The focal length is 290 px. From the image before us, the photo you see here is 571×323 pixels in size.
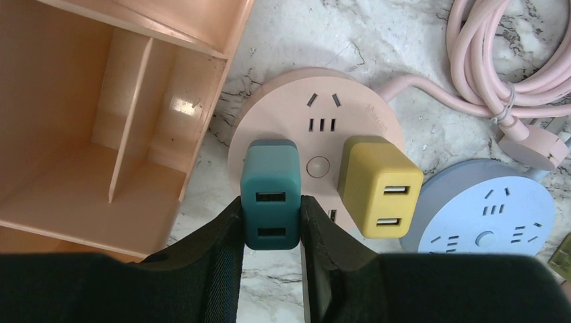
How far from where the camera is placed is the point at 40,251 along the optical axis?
0.469 feet

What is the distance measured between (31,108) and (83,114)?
4.5 cm

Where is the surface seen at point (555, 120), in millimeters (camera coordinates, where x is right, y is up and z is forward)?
(200, 34, 217)

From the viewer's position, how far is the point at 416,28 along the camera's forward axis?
17.7cm

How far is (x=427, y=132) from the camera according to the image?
0.680 feet

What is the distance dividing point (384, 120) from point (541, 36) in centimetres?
12.5

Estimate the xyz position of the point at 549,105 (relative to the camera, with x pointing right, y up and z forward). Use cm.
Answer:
(19.0, 4.4, 21.0)

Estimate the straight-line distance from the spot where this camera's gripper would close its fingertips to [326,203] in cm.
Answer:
5.0

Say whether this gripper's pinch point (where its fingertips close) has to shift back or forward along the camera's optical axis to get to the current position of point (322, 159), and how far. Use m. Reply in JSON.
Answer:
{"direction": "forward", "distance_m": 0.024}

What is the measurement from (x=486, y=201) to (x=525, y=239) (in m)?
0.059

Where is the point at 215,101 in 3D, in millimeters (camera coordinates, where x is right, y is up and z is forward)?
(-35, 31, 140)

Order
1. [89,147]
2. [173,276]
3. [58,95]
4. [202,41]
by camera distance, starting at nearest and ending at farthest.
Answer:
[173,276], [58,95], [202,41], [89,147]

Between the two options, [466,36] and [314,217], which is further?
[466,36]

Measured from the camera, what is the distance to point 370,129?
16.9 cm

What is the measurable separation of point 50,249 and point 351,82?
182 mm

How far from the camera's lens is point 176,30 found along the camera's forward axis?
13.9cm

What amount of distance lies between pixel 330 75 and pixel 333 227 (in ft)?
0.296

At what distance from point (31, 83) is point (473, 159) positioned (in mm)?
261

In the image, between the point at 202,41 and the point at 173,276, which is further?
the point at 202,41

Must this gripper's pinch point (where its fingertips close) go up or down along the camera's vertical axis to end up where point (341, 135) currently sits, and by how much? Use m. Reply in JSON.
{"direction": "up", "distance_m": 0.036}

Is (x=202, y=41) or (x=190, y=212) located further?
(x=190, y=212)

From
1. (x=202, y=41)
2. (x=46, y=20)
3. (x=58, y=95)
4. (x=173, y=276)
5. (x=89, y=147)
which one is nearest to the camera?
(x=173, y=276)

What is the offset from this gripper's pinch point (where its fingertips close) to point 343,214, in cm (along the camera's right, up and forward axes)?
(4.4, -1.4, 4.3)

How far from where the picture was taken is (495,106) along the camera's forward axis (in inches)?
7.19

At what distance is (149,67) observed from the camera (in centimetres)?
11.6

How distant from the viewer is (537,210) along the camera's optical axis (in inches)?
8.34

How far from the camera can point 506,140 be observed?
0.664 feet
